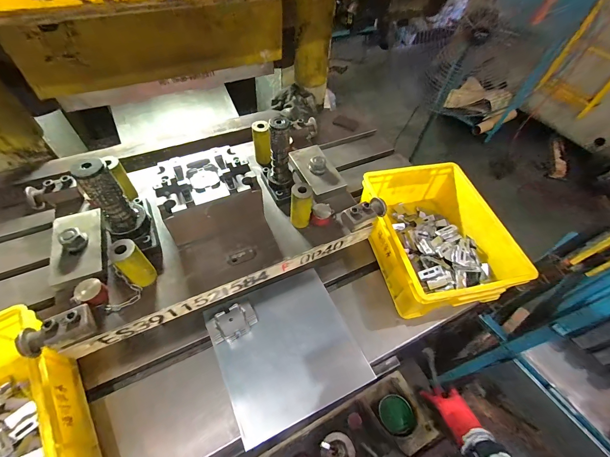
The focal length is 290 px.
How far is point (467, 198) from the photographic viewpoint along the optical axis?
71.8 cm

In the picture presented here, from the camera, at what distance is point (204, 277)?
51.9cm

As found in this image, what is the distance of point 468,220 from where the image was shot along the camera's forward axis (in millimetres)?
727

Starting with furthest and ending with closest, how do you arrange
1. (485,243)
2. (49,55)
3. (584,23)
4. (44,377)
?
(584,23)
(485,243)
(44,377)
(49,55)

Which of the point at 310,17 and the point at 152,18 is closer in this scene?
the point at 152,18

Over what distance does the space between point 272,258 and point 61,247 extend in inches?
14.66

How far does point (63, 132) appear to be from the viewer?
0.910 metres

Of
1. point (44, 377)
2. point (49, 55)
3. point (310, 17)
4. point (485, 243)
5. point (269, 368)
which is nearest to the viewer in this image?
point (49, 55)

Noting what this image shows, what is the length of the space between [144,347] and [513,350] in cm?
103.6

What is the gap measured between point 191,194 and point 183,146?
41.1 centimetres

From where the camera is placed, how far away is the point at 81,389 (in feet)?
1.676

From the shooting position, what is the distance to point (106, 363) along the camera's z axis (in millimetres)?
561

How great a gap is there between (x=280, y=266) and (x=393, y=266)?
0.867ft

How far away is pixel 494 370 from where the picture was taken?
1.025 m

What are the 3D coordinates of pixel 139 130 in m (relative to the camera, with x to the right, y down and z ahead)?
(-0.630, -0.372, 1.090)

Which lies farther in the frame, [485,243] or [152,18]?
[485,243]

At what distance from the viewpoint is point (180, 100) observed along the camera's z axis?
1.133m

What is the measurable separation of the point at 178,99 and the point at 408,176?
3.053 feet

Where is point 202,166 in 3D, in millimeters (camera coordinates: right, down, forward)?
(-201, -121, 560)

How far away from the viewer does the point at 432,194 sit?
2.750ft

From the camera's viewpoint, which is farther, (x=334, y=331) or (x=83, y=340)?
(x=334, y=331)

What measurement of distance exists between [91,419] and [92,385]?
6.5 cm

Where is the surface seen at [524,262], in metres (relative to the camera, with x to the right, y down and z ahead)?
(0.464, 0.071, 0.604)
